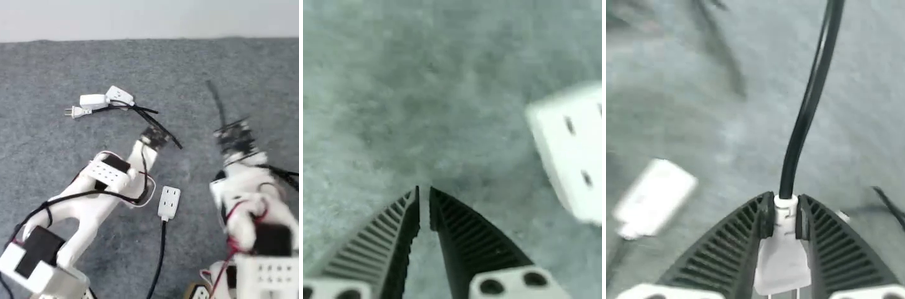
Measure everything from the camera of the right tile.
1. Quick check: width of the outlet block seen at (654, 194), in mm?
39 millimeters
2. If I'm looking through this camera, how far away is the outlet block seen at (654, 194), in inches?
Its depth is about 8.8 inches.
